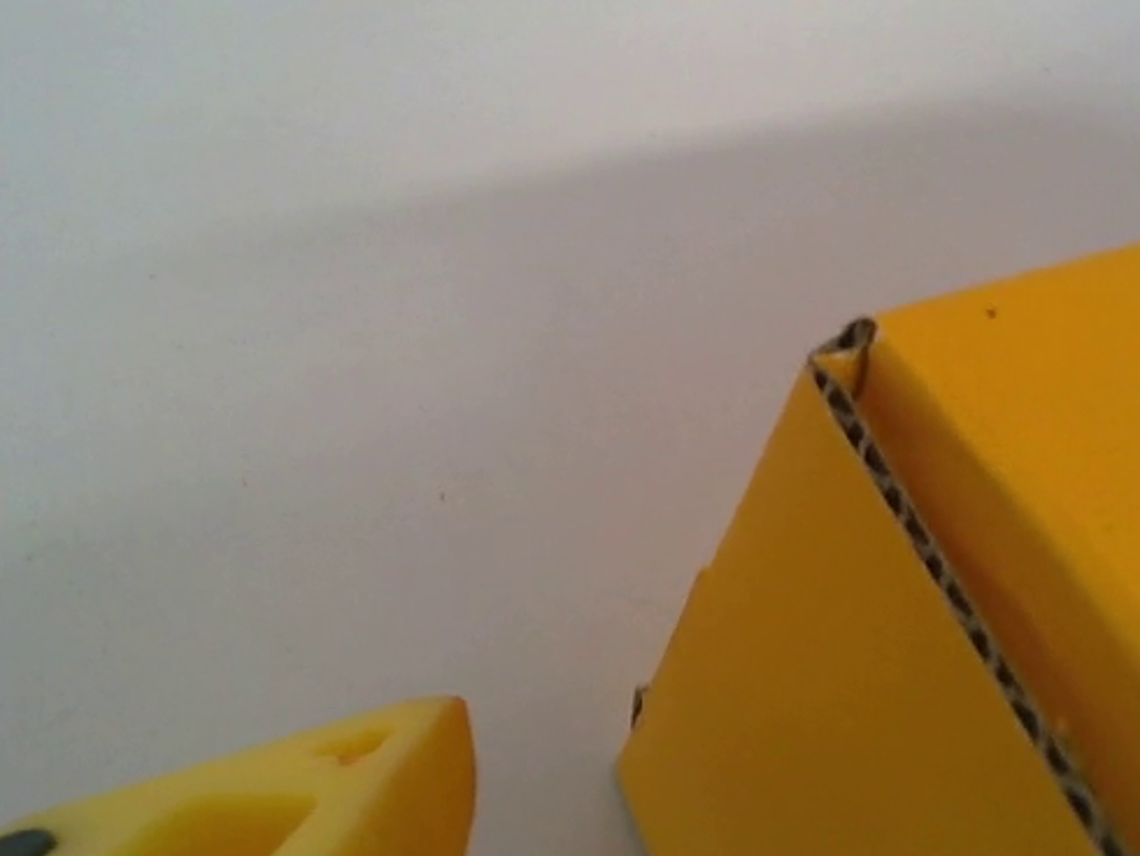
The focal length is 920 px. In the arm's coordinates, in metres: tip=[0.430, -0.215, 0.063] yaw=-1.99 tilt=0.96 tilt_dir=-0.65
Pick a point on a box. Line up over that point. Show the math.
Box: at (1059, 659)
Where the gripper would land: (727, 740)
Offset right in the picture ≈ 0.008 m
Offset up in the picture ≈ 0.000 m
Picture right, in the arm's axes = (cos(yaw), sin(yaw)) = (cos(-1.99), sin(-1.99)) = (-0.407, -0.913)
Picture up, in the arm's axes = (-sin(yaw), cos(yaw)) = (0.913, -0.407)
Move = offset right × picture right + offset up × picture up = 0.008 × (-0.407, -0.913) + 0.000 × (0.913, -0.407) = (-0.003, -0.007) m
Target = tip + move = (0.430, -0.215) + (-0.003, -0.007) = (0.427, -0.222) m
Length of the move = √((-0.003)² + (-0.007)²) = 0.008 m
Already lined up (within 0.02 m)? 0.008 < 0.02, so yes
